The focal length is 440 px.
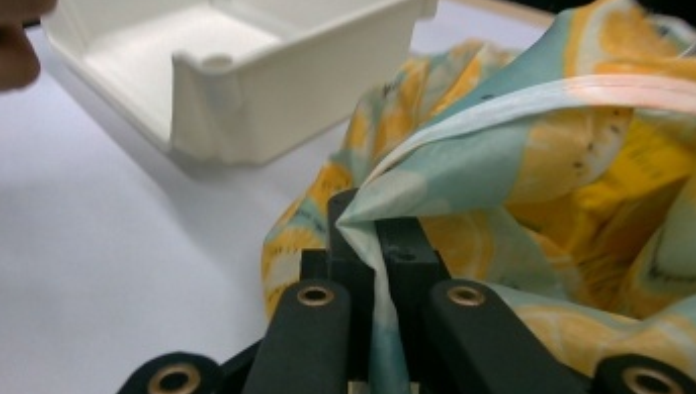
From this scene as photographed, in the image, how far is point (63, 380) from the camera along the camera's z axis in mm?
181

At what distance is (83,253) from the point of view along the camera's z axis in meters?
0.231

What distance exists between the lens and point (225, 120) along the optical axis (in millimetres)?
245

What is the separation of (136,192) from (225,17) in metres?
0.275

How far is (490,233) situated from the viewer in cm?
11.2

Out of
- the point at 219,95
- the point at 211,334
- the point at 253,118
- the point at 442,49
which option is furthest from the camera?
the point at 442,49

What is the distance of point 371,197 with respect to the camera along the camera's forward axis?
0.094m

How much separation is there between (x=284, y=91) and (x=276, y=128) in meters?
0.025

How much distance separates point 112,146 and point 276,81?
139 millimetres

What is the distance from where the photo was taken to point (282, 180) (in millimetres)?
275

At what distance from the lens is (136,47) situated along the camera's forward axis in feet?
1.345

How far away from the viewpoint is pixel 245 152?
27.2 cm

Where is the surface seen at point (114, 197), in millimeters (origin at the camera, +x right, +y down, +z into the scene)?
(-144, 0, 263)

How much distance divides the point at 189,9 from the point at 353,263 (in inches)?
19.04

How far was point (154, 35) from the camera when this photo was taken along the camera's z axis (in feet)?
1.411

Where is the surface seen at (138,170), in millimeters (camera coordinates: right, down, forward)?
(-137, -17, 281)

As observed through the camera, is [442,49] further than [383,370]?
Yes

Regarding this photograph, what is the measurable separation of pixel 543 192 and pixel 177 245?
19.7 cm

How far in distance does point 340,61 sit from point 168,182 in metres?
0.133

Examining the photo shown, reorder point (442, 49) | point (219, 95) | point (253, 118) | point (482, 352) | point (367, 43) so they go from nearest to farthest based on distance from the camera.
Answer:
point (482, 352) → point (219, 95) → point (253, 118) → point (367, 43) → point (442, 49)

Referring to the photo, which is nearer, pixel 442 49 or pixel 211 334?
pixel 211 334

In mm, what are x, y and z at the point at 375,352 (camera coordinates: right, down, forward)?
(5, 27, 76)

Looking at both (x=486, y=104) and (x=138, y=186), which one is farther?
(x=138, y=186)
